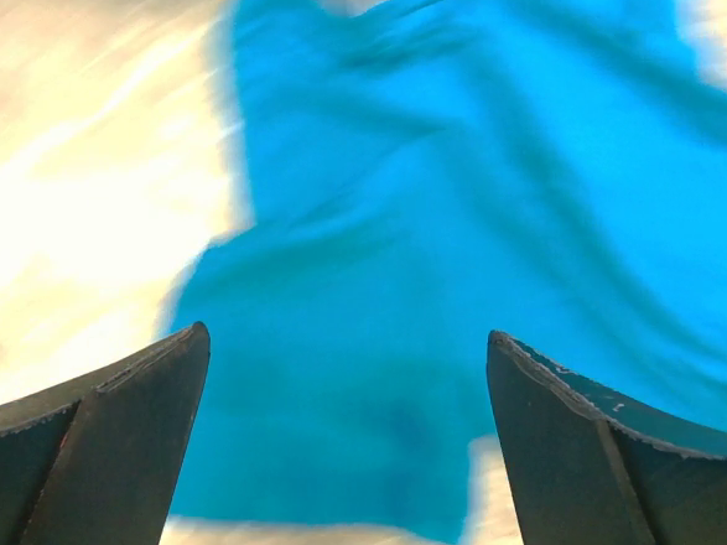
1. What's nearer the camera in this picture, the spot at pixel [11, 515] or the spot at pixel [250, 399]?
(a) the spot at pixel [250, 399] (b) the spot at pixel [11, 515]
b
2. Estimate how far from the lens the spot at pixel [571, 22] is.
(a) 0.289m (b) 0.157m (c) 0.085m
a
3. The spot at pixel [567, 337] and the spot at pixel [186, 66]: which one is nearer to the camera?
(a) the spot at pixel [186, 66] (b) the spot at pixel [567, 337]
a
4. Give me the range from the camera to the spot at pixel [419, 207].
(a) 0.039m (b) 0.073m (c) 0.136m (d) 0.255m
d
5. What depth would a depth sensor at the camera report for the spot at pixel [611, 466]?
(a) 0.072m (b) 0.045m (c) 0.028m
a
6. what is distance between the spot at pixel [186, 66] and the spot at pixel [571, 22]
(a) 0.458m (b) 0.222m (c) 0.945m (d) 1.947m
b
